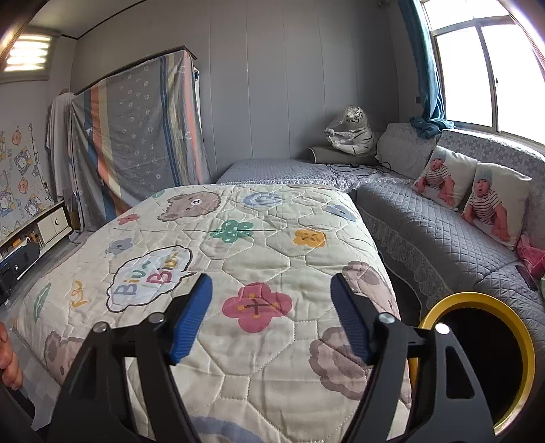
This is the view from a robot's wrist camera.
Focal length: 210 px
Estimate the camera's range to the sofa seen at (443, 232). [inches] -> 23.8 in.
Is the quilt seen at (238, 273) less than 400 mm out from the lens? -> Yep.
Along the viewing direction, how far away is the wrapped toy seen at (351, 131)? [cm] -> 182.8 cm.
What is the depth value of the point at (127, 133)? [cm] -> 144.4 cm.
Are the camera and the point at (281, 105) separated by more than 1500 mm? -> Yep.
